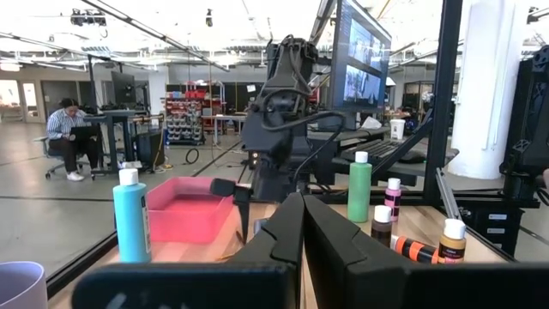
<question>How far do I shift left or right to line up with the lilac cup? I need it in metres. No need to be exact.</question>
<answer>0.21 m to the left</answer>
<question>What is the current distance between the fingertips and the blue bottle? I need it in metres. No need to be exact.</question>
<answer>0.38 m</answer>
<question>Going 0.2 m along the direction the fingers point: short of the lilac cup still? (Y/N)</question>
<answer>N</answer>
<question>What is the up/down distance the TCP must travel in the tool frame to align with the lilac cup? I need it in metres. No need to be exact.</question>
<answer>0.12 m down</answer>
